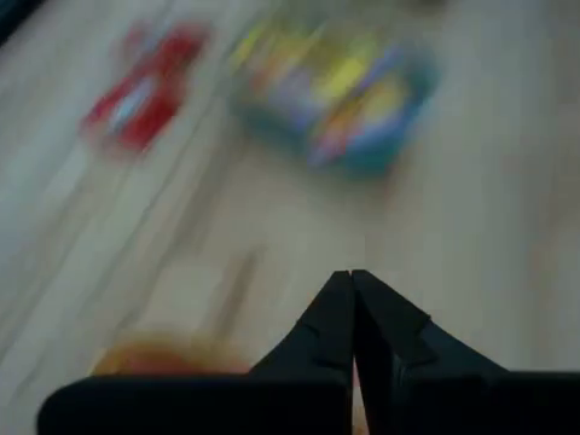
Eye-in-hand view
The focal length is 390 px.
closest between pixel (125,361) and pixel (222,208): pixel (125,361)
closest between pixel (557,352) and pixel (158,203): pixel (557,352)
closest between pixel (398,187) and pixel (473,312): pixel (473,312)
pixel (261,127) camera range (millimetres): 329
